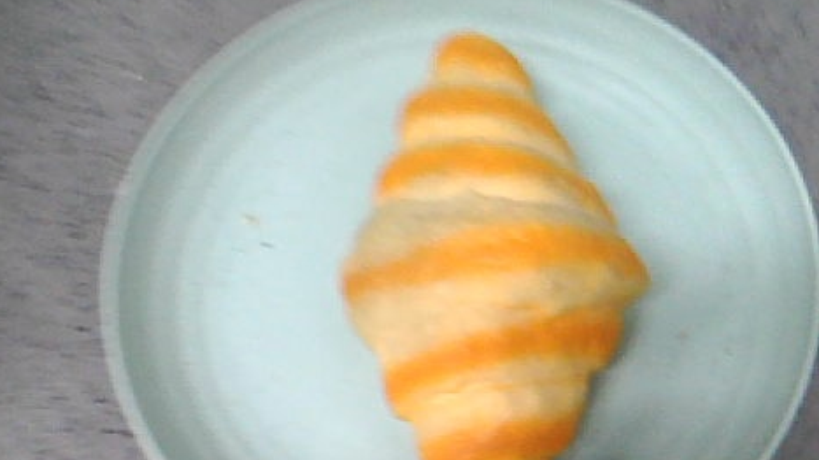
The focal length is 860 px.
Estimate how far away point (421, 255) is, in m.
0.226
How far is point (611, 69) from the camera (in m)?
0.284
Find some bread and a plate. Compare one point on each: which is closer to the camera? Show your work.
Bread: at (491, 276), depth ≈ 22.0 cm
Plate: at (246, 378), depth ≈ 26.0 cm
Comparison: 22.0 < 26.0
Closer: bread
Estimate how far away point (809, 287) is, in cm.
24.0
